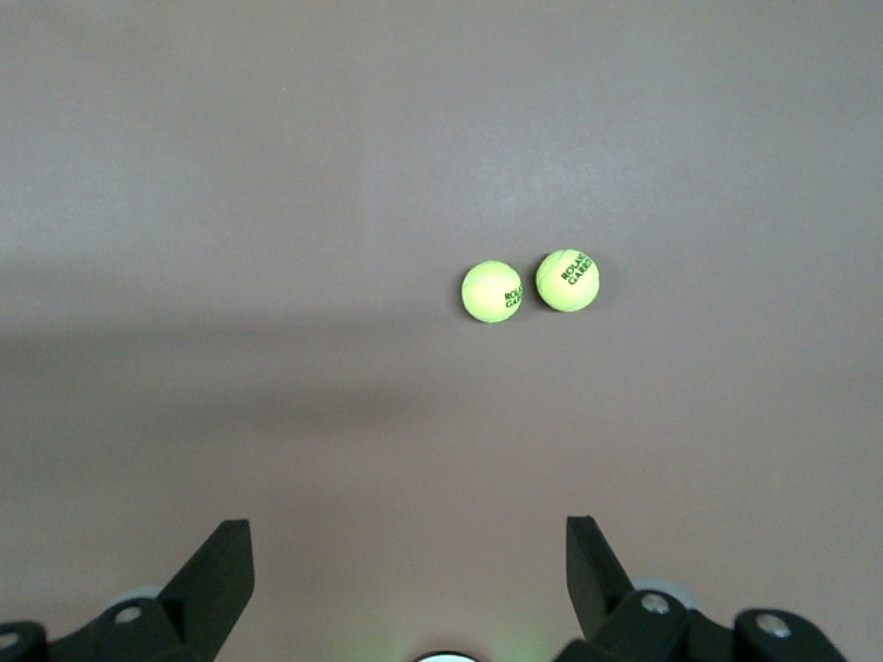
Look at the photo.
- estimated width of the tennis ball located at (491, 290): 6.6 centimeters
